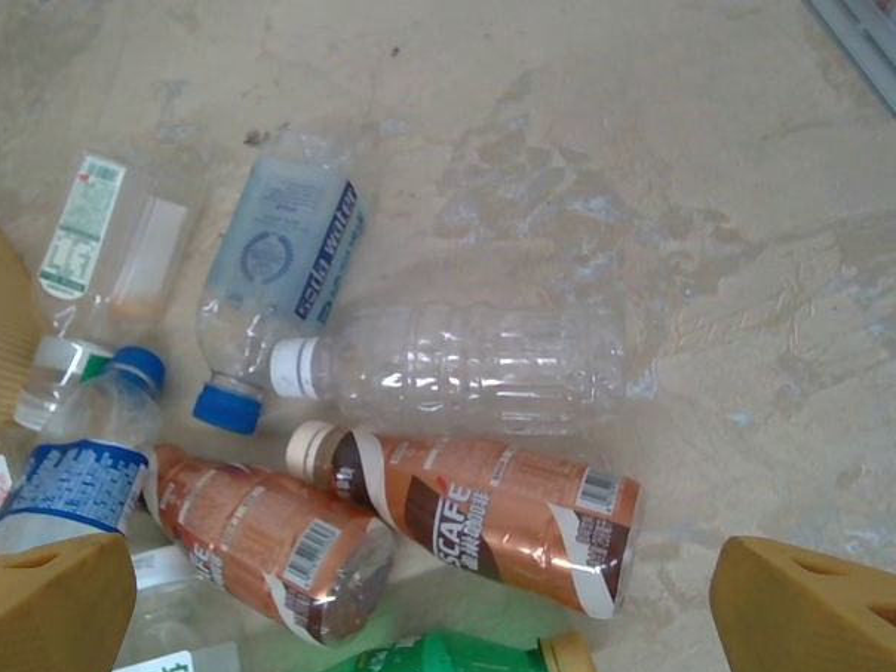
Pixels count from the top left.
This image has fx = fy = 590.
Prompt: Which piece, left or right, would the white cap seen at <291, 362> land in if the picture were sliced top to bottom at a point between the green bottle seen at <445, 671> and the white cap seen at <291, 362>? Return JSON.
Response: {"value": "left"}

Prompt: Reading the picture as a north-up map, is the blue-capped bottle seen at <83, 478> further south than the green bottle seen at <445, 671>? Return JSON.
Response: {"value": "no"}

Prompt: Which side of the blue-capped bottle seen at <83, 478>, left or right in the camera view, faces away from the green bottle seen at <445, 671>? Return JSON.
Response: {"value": "left"}

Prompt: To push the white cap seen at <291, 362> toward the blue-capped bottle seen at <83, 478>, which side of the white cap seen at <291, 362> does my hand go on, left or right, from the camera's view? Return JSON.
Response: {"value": "right"}

